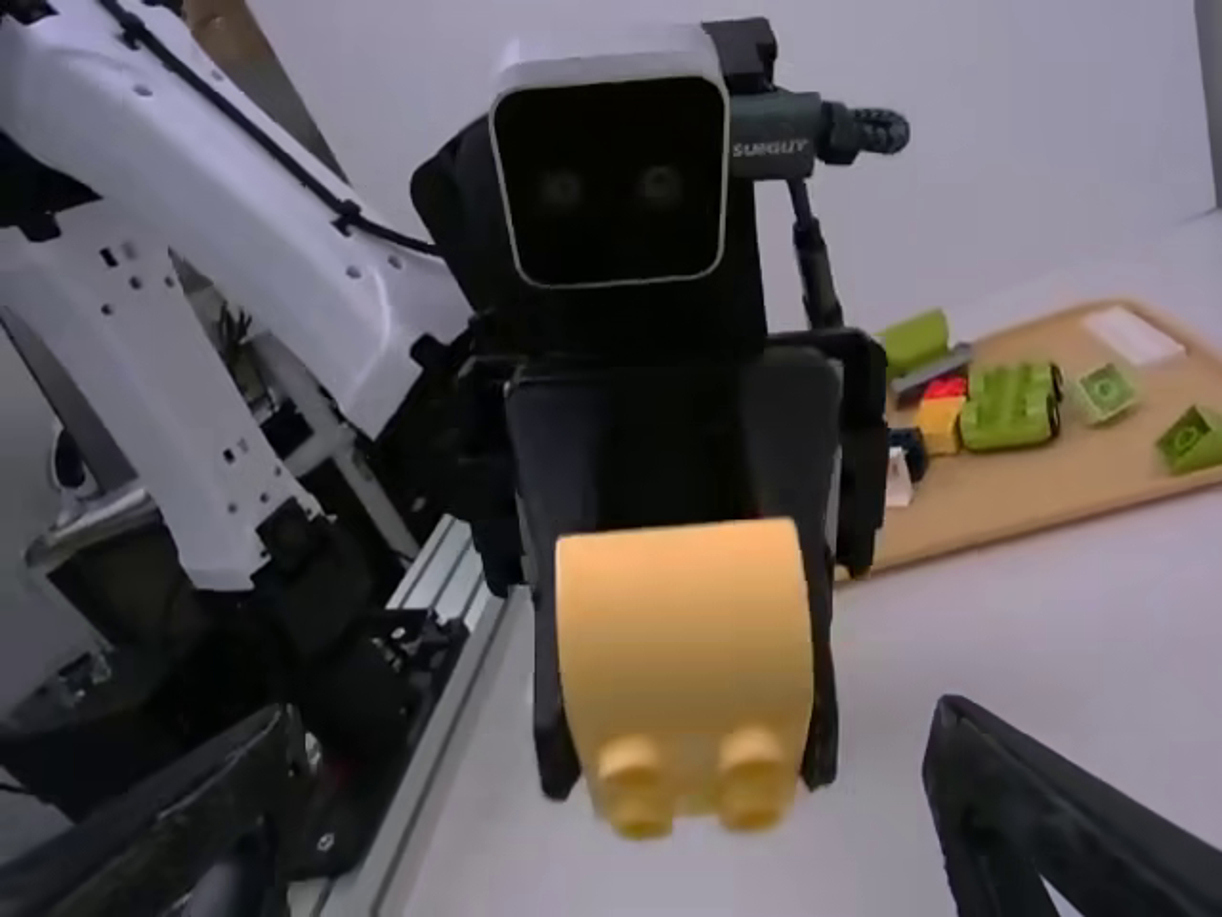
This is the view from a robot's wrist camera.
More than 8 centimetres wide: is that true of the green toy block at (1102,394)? no
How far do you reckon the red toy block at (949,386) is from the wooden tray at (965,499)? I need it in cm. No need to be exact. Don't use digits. thirteen centimetres
